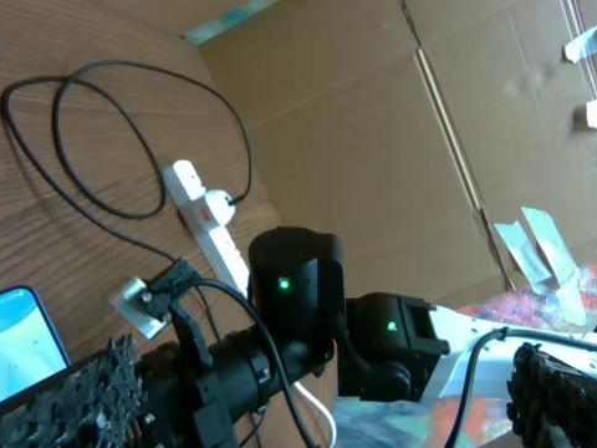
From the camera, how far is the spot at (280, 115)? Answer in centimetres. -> About 92.2 cm.
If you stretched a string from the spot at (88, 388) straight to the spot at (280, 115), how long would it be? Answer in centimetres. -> Around 88.5 cm.
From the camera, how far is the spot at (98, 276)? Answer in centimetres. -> About 39.6 cm from the camera.
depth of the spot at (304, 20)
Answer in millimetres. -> Around 864 mm.
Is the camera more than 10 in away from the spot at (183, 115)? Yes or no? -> Yes
